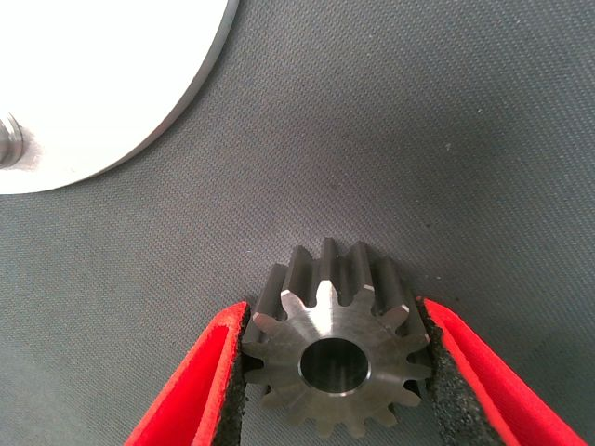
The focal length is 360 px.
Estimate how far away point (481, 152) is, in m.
0.084
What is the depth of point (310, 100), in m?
0.084
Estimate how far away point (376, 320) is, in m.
0.075
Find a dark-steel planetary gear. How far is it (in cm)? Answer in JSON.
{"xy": [336, 330], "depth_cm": 7.5}
